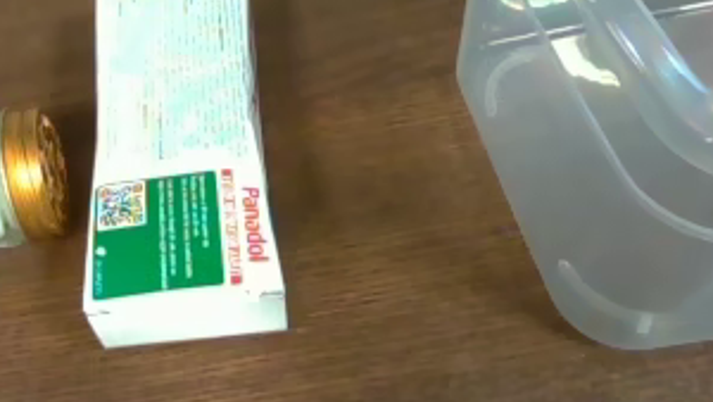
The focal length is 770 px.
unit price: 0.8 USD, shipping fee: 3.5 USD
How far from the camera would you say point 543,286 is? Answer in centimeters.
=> 22.9
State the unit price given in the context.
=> The unit price is 0.8 USD.
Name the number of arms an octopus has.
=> An octopus has eight arms.
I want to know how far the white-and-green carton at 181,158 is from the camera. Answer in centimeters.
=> 20.9
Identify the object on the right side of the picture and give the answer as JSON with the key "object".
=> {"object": "translucent plastic container"}
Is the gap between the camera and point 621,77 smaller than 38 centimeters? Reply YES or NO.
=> YES
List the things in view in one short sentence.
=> There is a Panadol box, a gold-lidded object, a translucent plastic container and a brown wooden surface.
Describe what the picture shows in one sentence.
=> A white and green Panadol box lies on a dark brown wooden surface between a jar-like object with a gold lid and a translucent plastic container.
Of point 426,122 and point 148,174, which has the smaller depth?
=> point 148,174
